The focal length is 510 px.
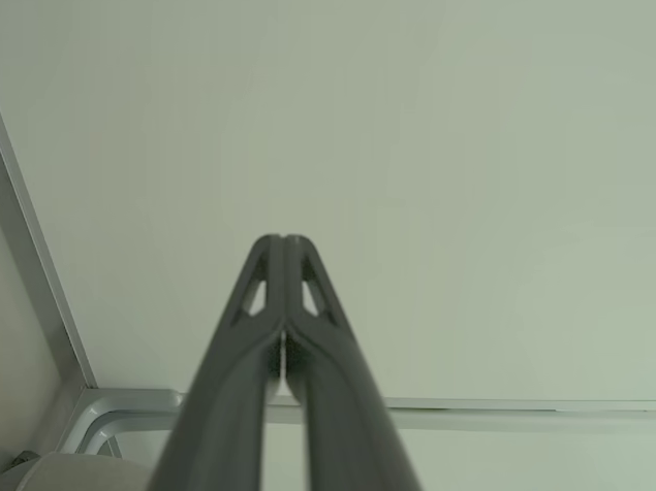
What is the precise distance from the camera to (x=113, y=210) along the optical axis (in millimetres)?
701

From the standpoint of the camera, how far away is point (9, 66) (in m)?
0.579

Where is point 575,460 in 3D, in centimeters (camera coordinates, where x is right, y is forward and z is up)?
(44.9, 97.8, -39.1)

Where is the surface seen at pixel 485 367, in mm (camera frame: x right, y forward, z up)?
(258, 877, -201)

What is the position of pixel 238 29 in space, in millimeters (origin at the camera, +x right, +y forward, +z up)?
(-103, 565, 252)

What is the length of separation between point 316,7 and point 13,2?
1.175ft

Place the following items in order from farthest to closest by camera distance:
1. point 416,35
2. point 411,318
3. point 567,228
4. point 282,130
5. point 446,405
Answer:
1. point 446,405
2. point 411,318
3. point 567,228
4. point 282,130
5. point 416,35

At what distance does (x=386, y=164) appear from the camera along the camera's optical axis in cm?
66.4

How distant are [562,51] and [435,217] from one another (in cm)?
24.8

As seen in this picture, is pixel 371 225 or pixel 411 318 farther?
pixel 411 318

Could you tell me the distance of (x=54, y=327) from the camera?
0.903 m

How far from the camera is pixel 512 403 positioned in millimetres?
924

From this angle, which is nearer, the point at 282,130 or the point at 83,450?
the point at 282,130

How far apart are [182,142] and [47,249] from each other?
297 mm

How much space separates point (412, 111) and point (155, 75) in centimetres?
31.8

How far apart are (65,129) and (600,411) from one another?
3.173 ft

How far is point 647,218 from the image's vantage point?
69.7cm

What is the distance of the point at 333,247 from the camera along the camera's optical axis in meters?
0.737

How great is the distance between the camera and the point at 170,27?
0.561 meters

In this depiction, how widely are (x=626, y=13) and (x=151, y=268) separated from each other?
0.686 metres

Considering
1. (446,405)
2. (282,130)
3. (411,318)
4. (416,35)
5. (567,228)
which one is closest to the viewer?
(416,35)

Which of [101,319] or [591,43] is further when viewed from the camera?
[101,319]

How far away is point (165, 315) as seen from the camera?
0.817 m
